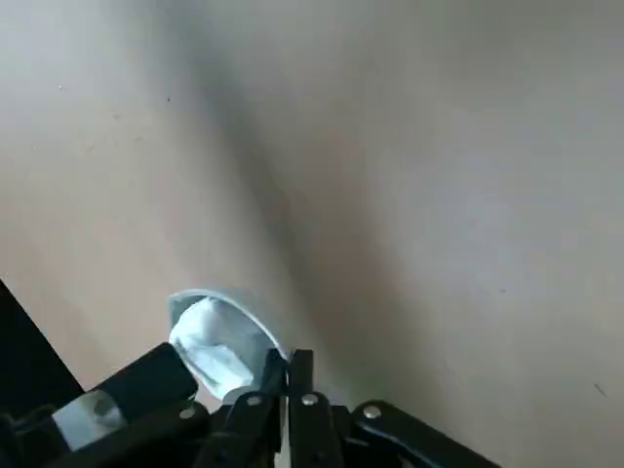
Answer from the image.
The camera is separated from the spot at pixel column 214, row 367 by 160 millimetres.
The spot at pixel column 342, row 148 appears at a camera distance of 299 millimetres.
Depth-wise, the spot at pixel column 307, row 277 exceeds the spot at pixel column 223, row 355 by 228 millimetres.
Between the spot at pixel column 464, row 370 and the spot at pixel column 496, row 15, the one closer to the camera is the spot at pixel column 496, row 15.
